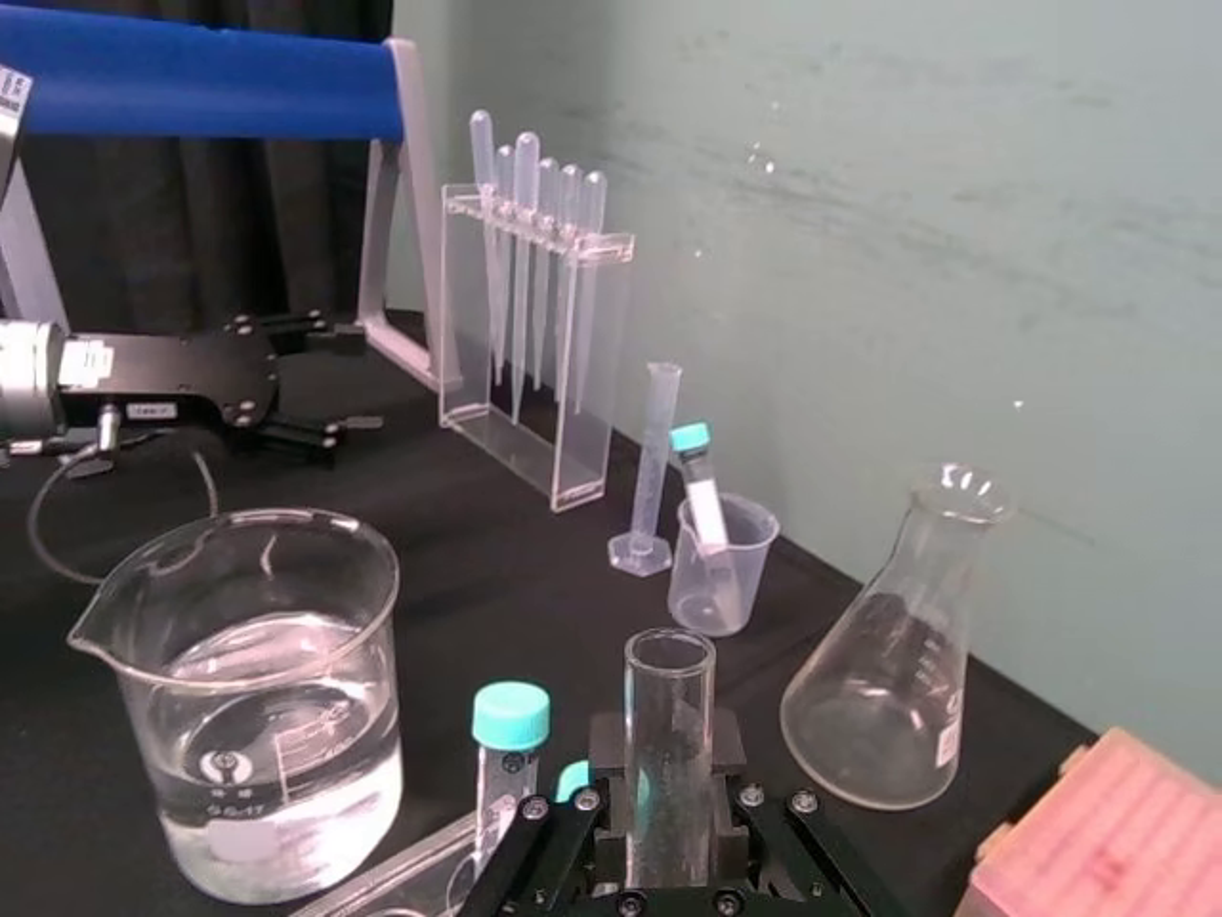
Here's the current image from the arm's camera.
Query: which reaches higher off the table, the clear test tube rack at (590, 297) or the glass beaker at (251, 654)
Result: The clear test tube rack.
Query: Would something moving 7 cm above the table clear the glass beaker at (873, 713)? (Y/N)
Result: N.
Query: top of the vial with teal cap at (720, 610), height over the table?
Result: Approx. 10.5 cm.
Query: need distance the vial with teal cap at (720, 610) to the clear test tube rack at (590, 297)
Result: Approx. 20.5 cm.
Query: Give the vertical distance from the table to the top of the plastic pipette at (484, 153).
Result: Approx. 23.4 cm.
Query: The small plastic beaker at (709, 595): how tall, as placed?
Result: Approx. 6.4 cm.
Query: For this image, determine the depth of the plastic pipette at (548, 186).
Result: Approx. 48.0 cm.
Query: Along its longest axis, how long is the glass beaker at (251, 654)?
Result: Approx. 14.3 cm.
